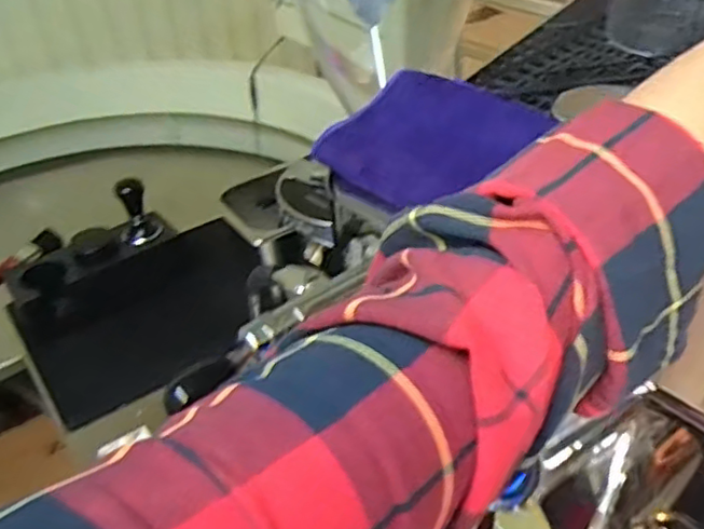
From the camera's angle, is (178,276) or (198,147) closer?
(178,276)

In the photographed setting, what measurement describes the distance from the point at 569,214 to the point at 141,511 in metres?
0.145

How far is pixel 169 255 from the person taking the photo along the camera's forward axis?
1.026m

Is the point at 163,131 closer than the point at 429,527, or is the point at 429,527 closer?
the point at 429,527

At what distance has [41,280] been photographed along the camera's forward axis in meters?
0.951

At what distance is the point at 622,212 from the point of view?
0.694 ft

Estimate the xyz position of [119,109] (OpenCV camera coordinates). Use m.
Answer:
(-0.627, -0.417, 1.793)

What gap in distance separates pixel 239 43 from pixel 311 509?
64.60 inches

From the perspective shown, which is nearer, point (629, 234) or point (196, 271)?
point (629, 234)

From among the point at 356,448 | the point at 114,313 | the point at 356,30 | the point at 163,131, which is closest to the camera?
the point at 356,448

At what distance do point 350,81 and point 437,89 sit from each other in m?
0.283

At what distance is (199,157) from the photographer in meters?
1.545

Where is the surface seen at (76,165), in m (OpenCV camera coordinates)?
(-0.670, -0.240, 1.612)

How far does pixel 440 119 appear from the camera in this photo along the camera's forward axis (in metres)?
0.455

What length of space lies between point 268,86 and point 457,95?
2.967ft

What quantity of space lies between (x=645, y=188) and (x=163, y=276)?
0.903 meters

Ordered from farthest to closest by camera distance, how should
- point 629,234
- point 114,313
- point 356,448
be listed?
point 114,313 → point 629,234 → point 356,448

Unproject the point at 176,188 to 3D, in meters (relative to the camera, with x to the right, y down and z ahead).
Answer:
(-0.400, -0.173, 1.518)

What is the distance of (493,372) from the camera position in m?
0.186

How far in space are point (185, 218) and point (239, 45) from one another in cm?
48.2

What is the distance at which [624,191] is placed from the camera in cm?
21.4

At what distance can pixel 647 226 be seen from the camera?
21.3 cm

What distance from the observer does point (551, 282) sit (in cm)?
20.6
